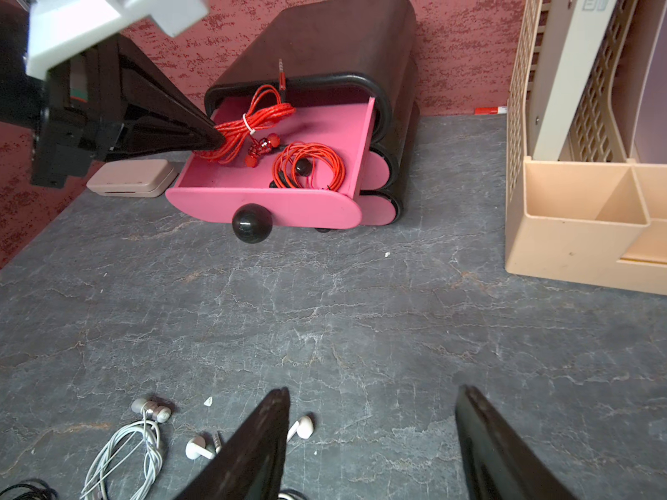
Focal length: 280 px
### The black knob at (253, 223) is on the left or the right of the end effector? Answer in JSON.
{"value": "left"}

### Project the fingertip-to-black knob at (253, 223) vector onto the approach axis: how long is it? I need it in centimeters. Answer in JSON.
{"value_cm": 13.8}

### Please report the up or down distance, in the wrist camera image, between the gripper's pointing line and the black knob at (253, 223). I need it in centimeters. Answer in JSON. Use signs: + is up.
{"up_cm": 0.4}

